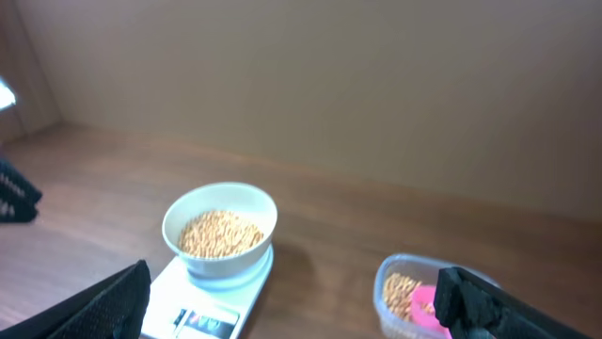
Relative move from jaws to the pink scoop in cm? Number only. Positive means left and up and forward.
=> [-16.9, -25.6, +23.2]
What's the fingertip-to-target distance if the target is the scale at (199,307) in cm? Number only.
=> 38.7
Tell me how far the end effector's fingertips are from the bowl at (235,197). [cm] Number only.
=> 44.6
